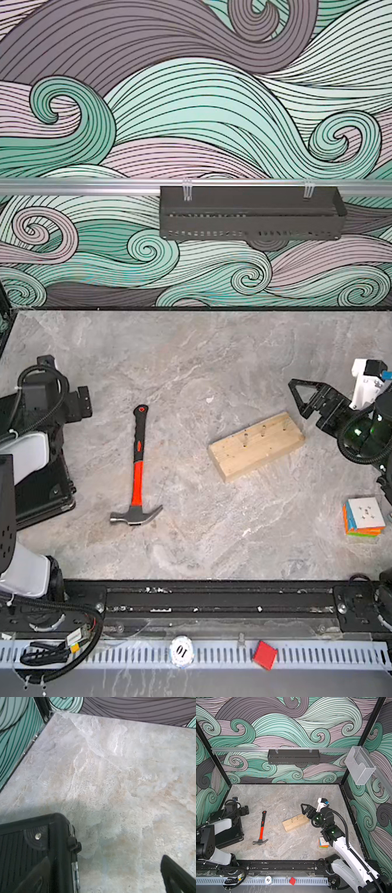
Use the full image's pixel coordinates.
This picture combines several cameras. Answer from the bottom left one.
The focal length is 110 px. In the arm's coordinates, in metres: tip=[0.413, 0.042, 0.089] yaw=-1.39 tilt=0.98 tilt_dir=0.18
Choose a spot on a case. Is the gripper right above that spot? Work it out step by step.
Case: pixel (0, 849)
Where the gripper would land: (104, 860)
Error right in the picture ≈ -0.113 m
Error up in the picture ≈ 0.009 m
Picture right, in the arm's axes = (cos(yaw), sin(yaw)) = (cos(-1.39), sin(-1.39)) = (0.180, -0.984)
Picture up, in the arm's axes = (-sin(yaw), cos(yaw)) = (0.984, 0.180)
Move = error right × picture right + error up × picture up = -0.113 × (0.180, -0.984) + 0.009 × (0.984, 0.180) = (-0.011, 0.113) m
Goal = tip + move = (0.413, 0.042) + (-0.011, 0.113) = (0.402, 0.155) m
Length of the move = √((-0.011)² + 0.113²) = 0.114 m
Lined up (within 0.02 m)? 0.114 ≥ 0.02, so no
